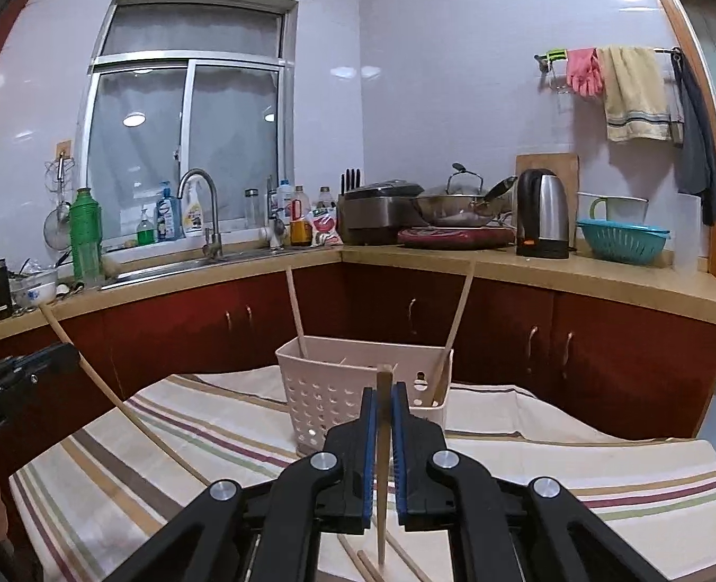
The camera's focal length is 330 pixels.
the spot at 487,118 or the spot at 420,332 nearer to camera the spot at 420,332
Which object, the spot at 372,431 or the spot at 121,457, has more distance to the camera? the spot at 121,457
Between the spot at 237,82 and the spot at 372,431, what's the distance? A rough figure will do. 191 centimeters
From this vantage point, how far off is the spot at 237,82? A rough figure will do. 142 centimeters
